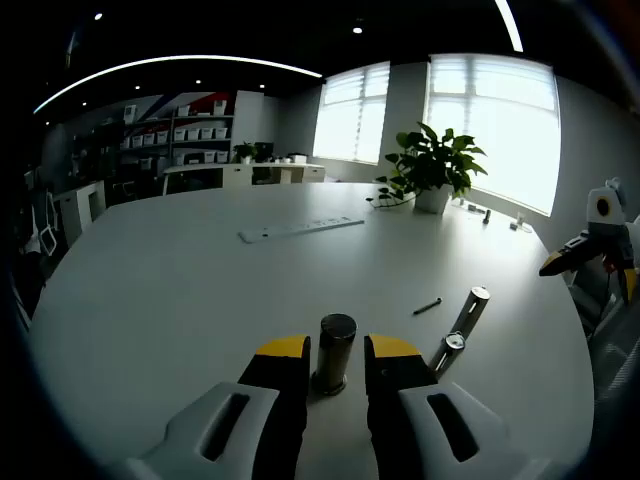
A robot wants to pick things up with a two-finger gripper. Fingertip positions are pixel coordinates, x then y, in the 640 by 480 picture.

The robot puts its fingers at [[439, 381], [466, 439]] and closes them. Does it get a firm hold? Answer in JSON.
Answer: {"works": false, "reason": "finger_hits_object"}

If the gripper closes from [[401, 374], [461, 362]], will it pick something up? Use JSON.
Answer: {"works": true}

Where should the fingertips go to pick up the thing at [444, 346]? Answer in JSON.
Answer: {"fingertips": [[415, 357], [455, 383]]}

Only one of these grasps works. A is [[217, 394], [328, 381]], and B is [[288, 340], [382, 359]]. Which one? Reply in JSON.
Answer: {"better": "B", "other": "finger_hits_object"}

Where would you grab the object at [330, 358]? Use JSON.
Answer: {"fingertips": [[299, 355], [366, 358]]}

